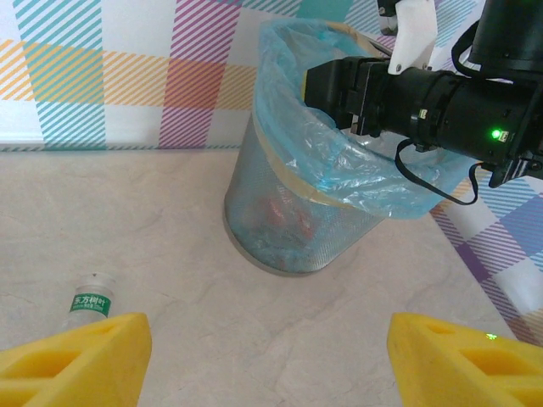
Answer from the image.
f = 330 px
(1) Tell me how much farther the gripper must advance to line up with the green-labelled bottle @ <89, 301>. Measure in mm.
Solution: 210 mm.
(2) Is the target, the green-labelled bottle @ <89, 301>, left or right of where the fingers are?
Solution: Left.
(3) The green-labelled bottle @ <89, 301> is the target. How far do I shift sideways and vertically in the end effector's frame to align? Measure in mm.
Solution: 194 mm to the left; 181 mm down.
